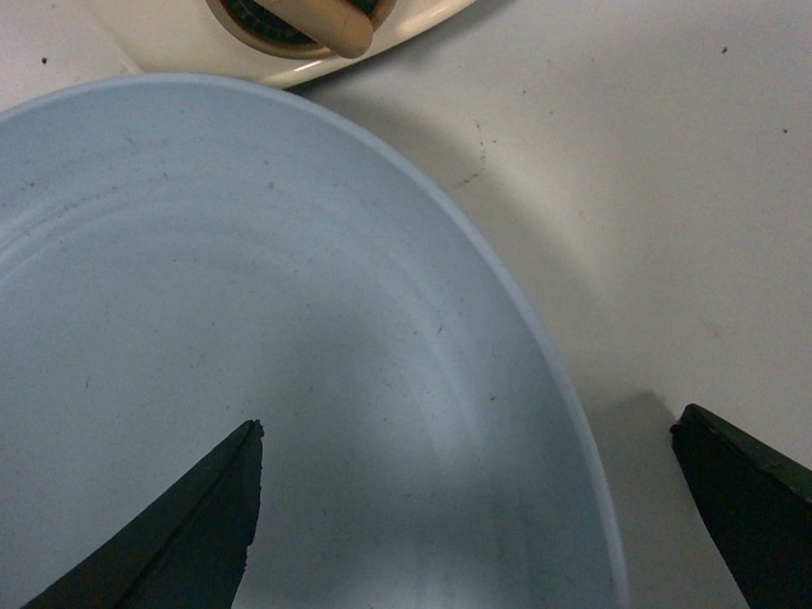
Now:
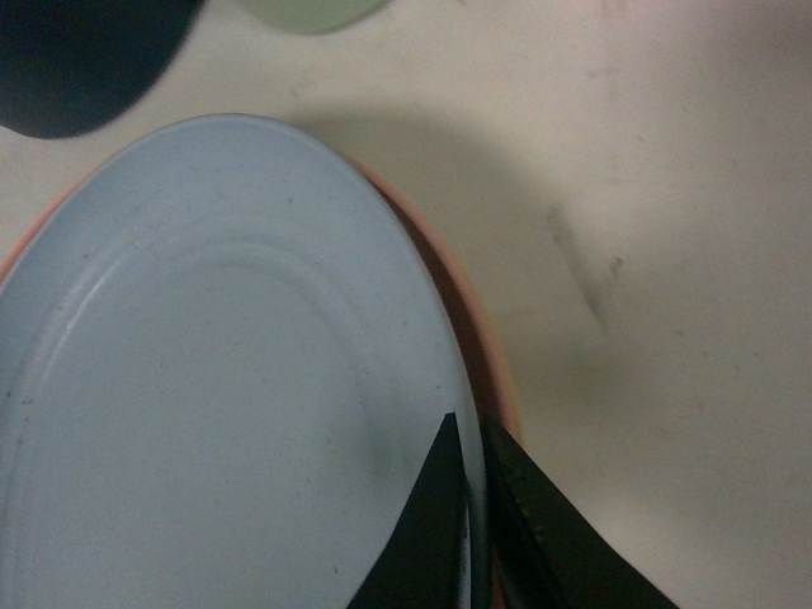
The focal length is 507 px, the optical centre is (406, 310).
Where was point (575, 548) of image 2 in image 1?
on the gripper
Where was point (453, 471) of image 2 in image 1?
on the gripper
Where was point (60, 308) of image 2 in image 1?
out of view
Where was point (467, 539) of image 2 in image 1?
on the gripper
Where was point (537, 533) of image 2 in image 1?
on the gripper
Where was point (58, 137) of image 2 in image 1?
out of view
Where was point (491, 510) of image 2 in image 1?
on the gripper
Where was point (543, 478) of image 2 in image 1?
on the gripper
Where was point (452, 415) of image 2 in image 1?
on the gripper
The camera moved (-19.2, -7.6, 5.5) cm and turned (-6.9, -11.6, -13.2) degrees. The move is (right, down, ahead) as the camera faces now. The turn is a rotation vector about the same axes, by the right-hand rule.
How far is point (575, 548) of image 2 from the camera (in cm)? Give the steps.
In image 1: it moves with the camera, so can't triangulate
Depth ≈ 6.5 cm
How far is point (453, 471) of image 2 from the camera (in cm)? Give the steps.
In image 1: it moves with the camera, so can't triangulate
Depth ≈ 8.3 cm
